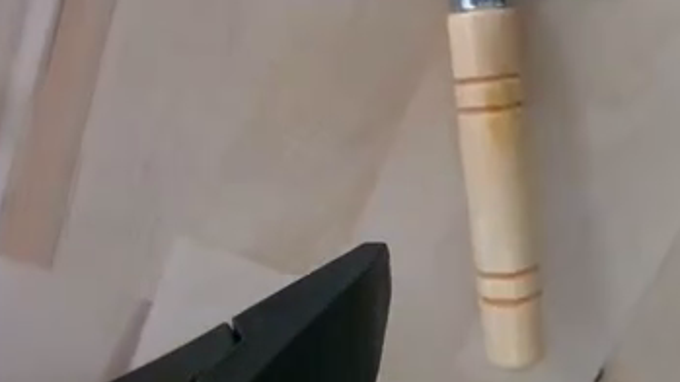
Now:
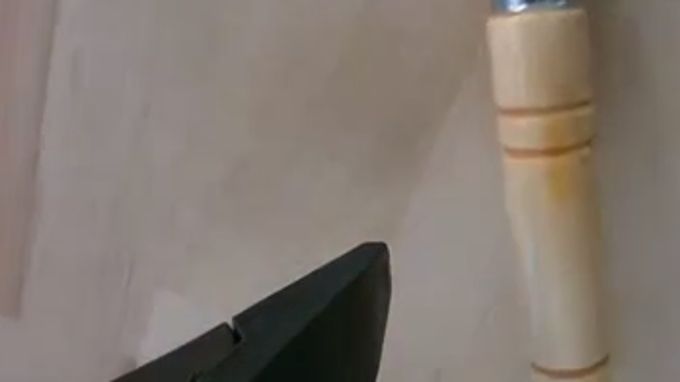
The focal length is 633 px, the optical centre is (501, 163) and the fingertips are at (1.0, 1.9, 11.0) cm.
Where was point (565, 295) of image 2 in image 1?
[503, 215]
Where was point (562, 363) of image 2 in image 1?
[499, 268]
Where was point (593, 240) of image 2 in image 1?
[523, 175]
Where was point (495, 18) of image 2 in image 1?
[453, 14]
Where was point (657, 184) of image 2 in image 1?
[570, 140]
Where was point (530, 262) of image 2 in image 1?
[478, 191]
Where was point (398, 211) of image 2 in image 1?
[374, 170]
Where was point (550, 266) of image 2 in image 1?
[492, 192]
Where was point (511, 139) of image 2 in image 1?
[463, 101]
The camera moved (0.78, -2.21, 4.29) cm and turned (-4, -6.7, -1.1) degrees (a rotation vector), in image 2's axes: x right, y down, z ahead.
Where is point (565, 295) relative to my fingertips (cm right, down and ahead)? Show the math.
Match in image 1: (503, 215)
Lens distortion: small
With the camera's turn undone = (503, 215) rotated by (4, 6.7, 1.1) degrees = (577, 172)
Disparity in y = 172 - 295 = -123 px
Pixels from centre = 172 - 163 = 9 px
Depth = (focal length * move down - pixels from centre * move ahead) / disparity = (633 * (-2.21) - 9 * 4.29) / (-123) = (-1398.93 - 38.61) / (-123) = -1437.54 / (-123) = 11.7 cm
Right of the camera = (x - centre x) * depth / focal length = (565 - 501) * 11.7 / 633 = 1.2 cm
Down from the camera = (y - centre y) * depth / focal length = (295 - 163) * 11.7 / 633 = 2.4 cm
From the fingertips = (right, down, depth) - fingertips = (1.2, 2.4, 11.7) - (1.0, 1.9, 11.0) = (0.2, 0.5, 0.7) cm
Between the fingers? maybe
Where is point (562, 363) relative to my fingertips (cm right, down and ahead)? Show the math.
Match in image 1: (499, 268)
Lens distortion: small
With the camera's turn undone = (499, 268) rotated by (4, 6.7, 1.1) degrees = (571, 224)
Disparity in y = 224 - 363 = -139 px
Pixels from centre = 224 - 163 = 61 px
Depth = (focal length * move down - pixels from centre * move ahead) / disparity = (633 * (-2.21) - 61 * 4.29) / (-139) = (-1398.93 - 261.69) / (-139) = -1660.62 / (-139) = 11.9 cm
Right of the camera = (x - centre x) * depth / focal length = (562 - 501) * 11.9 / 633 = 1.1 cm
Down from the camera = (y - centre y) * depth / focal length = (363 - 163) * 11.9 / 633 = 3.8 cm
From the fingertips = (right, down, depth) - fingertips = (1.1, 3.8, 11.9) - (1.0, 1.9, 11.0) = (0.1, 1.9, 0.9) cm
Between the fingers? no
